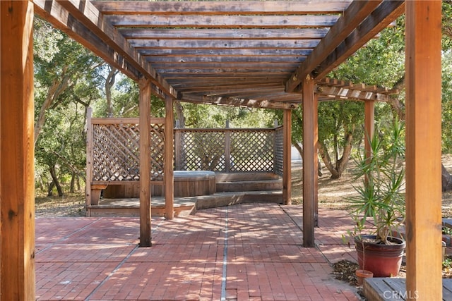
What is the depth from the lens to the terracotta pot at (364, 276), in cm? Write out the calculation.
Edge pixels: (355, 274), (373, 274)
Actual size across the line of sight: about 15.5 cm
Size in pixels = 373 - 355 = 18 px
Focal length: about 390 px
Distance from the camera = focal length * actual size / size in pixels = 390 * 15.5 / 18 = 335.8 cm
